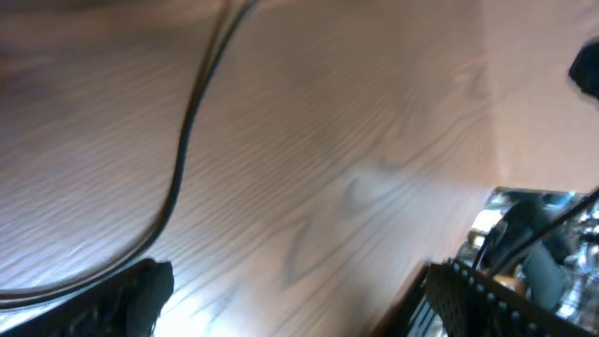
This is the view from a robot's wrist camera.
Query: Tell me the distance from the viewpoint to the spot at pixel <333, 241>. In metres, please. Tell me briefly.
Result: The z-distance from the camera to the spot at pixel <333, 241> is 0.309 metres.
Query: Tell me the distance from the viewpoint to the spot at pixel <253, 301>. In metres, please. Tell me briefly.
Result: The z-distance from the camera to the spot at pixel <253, 301> is 0.245 metres.
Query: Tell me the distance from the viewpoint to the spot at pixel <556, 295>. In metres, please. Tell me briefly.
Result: The z-distance from the camera to the spot at pixel <556, 295> is 1.371 metres.
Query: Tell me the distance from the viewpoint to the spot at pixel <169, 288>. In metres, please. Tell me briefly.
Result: The z-distance from the camera to the spot at pixel <169, 288> is 0.105 metres.
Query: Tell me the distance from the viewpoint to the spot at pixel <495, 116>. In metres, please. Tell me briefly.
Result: The z-distance from the camera to the spot at pixel <495, 116> is 0.628 metres.
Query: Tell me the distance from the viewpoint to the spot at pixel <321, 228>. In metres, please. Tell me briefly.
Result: The z-distance from the camera to the spot at pixel <321, 228> is 0.295 metres.
